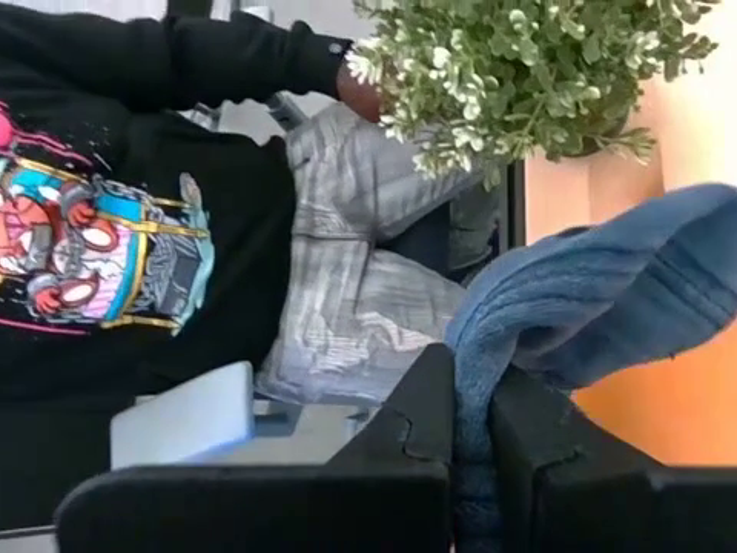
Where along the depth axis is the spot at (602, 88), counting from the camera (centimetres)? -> 20.2 centimetres
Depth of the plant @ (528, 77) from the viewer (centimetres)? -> 20.2 centimetres
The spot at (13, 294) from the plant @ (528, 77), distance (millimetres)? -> 451 millimetres
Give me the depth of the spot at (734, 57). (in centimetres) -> 29.2 centimetres
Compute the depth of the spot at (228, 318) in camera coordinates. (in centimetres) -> 55.5 centimetres
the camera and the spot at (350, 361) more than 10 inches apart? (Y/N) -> Y
